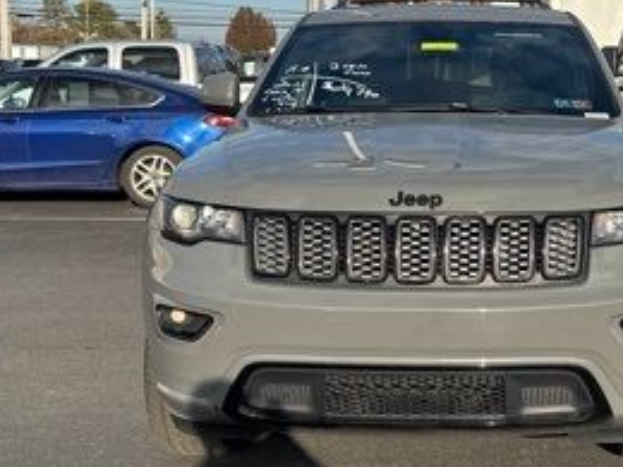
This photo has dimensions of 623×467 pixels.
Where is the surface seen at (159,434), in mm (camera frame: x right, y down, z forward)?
(-548, 733, 4360)

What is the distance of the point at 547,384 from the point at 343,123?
1.62 metres

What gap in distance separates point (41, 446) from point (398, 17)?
2.69m

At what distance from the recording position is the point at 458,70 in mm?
5398

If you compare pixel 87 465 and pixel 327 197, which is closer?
pixel 327 197

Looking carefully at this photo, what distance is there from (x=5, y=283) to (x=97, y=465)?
392 cm

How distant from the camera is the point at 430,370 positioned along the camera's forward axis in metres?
3.58

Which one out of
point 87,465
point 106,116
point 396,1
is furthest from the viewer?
point 106,116

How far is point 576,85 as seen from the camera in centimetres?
528

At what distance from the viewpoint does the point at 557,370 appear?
141 inches

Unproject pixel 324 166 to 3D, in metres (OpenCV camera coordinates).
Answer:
(0.05, -0.23, 3.94)

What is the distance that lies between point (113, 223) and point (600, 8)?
1153 centimetres

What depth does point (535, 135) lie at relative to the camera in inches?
173

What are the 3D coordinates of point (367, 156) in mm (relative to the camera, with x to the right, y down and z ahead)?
(196, -265, 4033)

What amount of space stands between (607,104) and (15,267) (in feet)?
17.3

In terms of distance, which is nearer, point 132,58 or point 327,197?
point 327,197

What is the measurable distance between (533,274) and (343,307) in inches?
23.9

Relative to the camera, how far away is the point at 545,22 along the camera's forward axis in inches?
230

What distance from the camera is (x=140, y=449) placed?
4.81 metres

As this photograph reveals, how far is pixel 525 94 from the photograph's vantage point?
17.1 ft

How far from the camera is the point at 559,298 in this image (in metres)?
3.56

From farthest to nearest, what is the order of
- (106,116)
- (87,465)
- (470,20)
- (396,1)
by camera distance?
(106,116) > (396,1) > (470,20) > (87,465)

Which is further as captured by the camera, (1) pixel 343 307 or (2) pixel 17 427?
(2) pixel 17 427
